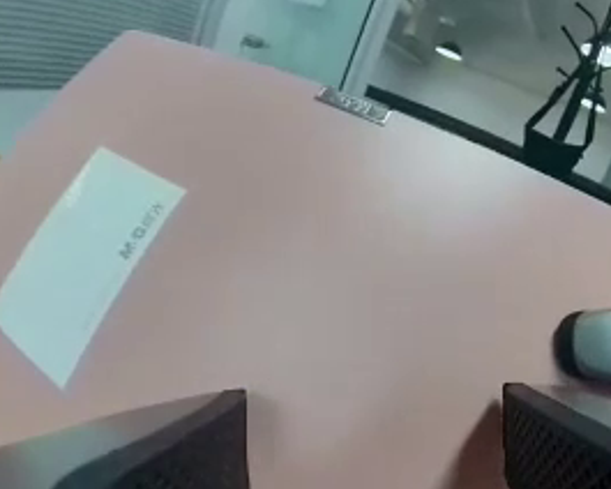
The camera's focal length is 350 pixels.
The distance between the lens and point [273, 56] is 210.0 cm.
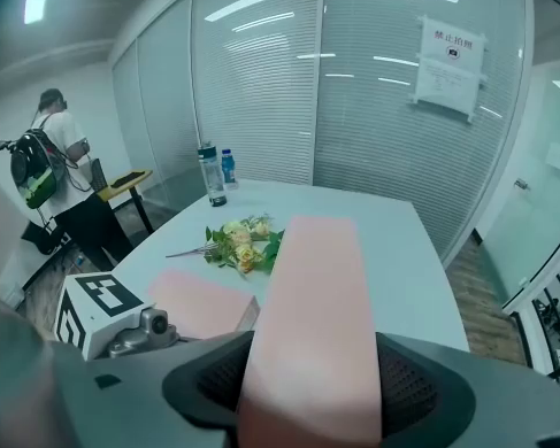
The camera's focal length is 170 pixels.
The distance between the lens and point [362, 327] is 7.1 cm.
